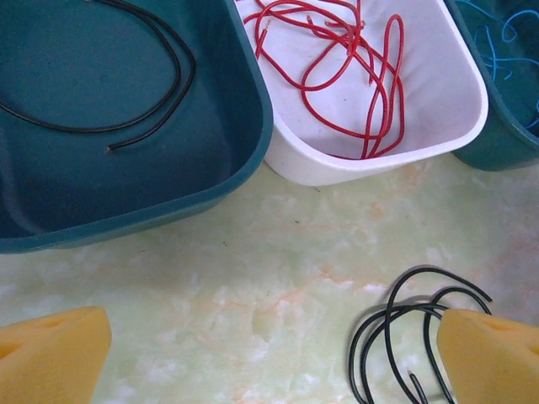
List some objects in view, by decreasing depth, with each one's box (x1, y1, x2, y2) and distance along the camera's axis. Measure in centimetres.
1. red wire: [243, 0, 405, 159], 28.9 cm
2. white plastic bin: [259, 0, 488, 186], 24.7 cm
3. dark teal plastic bin: [445, 0, 539, 171], 23.8 cm
4. black wire: [348, 266, 492, 404], 22.7 cm
5. dark teal plastic bin: [0, 0, 273, 253], 22.4 cm

